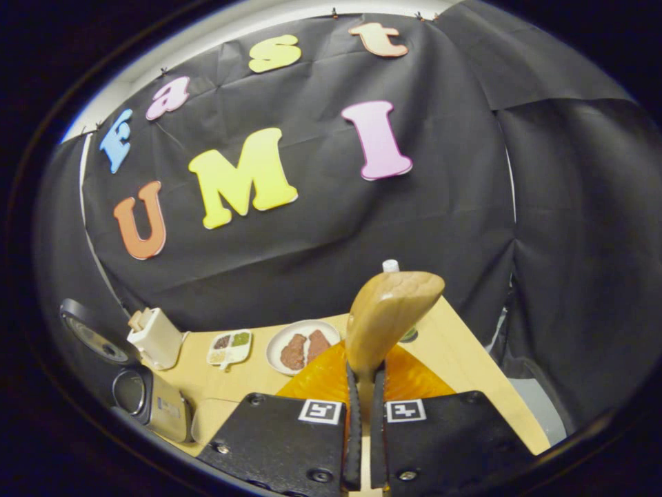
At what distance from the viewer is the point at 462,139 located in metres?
0.592

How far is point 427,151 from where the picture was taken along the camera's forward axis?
2.079 ft

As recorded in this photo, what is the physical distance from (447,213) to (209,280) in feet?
3.011

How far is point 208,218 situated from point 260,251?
0.794 feet

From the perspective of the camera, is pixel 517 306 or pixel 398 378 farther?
pixel 517 306

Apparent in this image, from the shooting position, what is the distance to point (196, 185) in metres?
0.671

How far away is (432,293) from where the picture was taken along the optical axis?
0.262 feet

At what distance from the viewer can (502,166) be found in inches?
22.94

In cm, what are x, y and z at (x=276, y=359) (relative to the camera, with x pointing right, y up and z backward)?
(-15.0, -31.9, -49.2)

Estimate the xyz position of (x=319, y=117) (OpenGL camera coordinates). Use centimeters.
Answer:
(-5.6, 50.4, -63.1)

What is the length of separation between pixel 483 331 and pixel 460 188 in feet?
2.585

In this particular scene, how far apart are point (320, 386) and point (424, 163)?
0.756 meters

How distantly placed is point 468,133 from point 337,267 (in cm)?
73.7

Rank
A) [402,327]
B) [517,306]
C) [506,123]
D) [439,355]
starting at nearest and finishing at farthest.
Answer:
1. [402,327]
2. [439,355]
3. [506,123]
4. [517,306]

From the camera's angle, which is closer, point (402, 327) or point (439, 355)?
point (402, 327)

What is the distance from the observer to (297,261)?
0.757m

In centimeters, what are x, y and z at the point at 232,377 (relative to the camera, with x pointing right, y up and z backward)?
(-28.2, -38.5, -46.1)

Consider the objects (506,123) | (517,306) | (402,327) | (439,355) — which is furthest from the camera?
(517,306)

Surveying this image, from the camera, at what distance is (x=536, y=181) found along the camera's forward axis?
18.43 inches

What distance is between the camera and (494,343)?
85.0cm

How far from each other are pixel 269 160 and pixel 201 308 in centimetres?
69.9

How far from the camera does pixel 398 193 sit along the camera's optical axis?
2.253ft

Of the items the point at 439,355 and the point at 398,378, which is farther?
the point at 439,355
